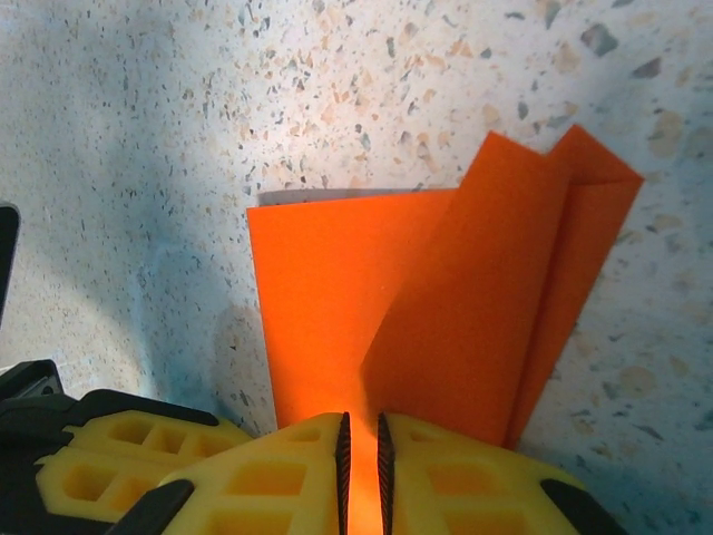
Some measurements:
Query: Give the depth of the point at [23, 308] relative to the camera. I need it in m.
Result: 0.329 metres
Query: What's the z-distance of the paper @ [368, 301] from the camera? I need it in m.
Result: 0.093 metres
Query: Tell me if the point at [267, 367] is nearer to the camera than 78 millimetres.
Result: No
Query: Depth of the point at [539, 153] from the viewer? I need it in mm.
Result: 66 millimetres
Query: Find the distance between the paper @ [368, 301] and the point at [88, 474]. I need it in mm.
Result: 80 millimetres
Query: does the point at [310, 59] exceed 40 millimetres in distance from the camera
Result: Yes
